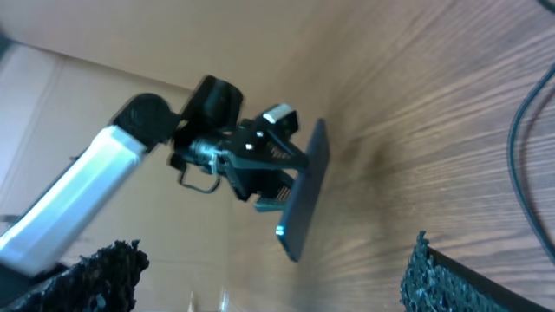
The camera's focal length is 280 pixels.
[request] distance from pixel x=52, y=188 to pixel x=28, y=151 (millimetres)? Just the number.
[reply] 776
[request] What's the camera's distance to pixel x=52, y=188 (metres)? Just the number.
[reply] 0.322
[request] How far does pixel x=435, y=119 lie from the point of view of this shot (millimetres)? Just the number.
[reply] 324
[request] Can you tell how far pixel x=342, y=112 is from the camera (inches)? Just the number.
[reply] 19.8
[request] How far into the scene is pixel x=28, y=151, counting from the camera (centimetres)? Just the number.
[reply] 88.7
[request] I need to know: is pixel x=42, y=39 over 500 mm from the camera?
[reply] yes
